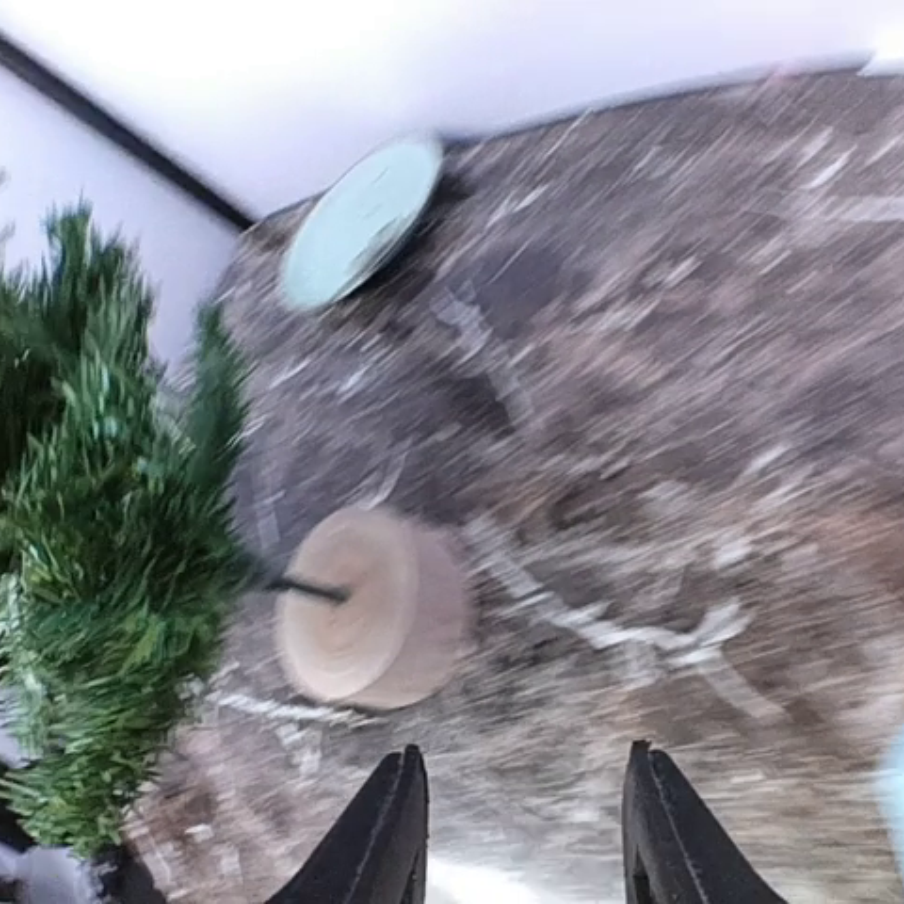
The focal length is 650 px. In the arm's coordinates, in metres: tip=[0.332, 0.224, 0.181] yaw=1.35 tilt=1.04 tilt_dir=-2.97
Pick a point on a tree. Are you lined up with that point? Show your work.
Tree: pixel (70, 565)
Going straight down, the gripper lands at: (775, 752)
Offset right in the picture ≈ -0.157 m
Offset up in the picture ≈ 0.051 m
Picture right, in the arm's axes = (cos(yaw), sin(yaw)) = (cos(1.35), sin(1.35)) = (0.219, 0.976)
Picture up, in the arm's axes = (-sin(yaw), cos(yaw)) = (-0.976, 0.219)
Move = offset right × picture right + offset up × picture up = -0.157 × (0.219, 0.976) + 0.051 × (-0.976, 0.219) = (-0.084, -0.142) m
New position = tip + move = (0.332, 0.224) + (-0.084, -0.142) = (0.248, 0.082) m
Distance to move = √((-0.084)² + (-0.142)²) = 0.165 m
Lined up (within 0.02 m)? 0.165 ≥ 0.02, so no
